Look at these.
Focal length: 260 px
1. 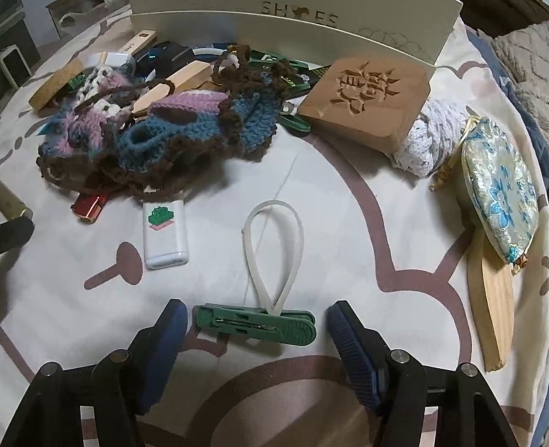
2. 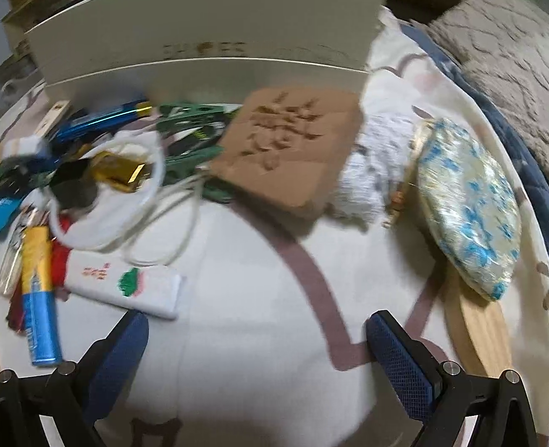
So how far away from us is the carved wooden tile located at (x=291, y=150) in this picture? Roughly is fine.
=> Roughly 12 centimeters.
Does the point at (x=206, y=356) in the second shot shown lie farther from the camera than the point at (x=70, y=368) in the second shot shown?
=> Yep.
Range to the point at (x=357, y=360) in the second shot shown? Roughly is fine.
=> 10 centimeters or so.
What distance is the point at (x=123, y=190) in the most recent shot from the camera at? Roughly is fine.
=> The camera is 14 centimeters from the point at (x=123, y=190) in the most recent shot.
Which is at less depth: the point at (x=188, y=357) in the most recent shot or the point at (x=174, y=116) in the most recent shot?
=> The point at (x=188, y=357) in the most recent shot is in front.
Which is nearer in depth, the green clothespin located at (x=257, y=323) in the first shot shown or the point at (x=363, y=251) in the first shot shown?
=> It looks like the green clothespin located at (x=257, y=323) in the first shot shown is nearer.
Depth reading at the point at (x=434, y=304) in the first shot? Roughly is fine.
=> Roughly 12 centimeters from the viewpoint.
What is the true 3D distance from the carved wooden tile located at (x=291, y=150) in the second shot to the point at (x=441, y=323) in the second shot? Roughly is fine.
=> It comes to 11 centimeters.
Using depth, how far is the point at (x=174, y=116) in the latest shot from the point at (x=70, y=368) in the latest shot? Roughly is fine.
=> About 16 centimeters apart.
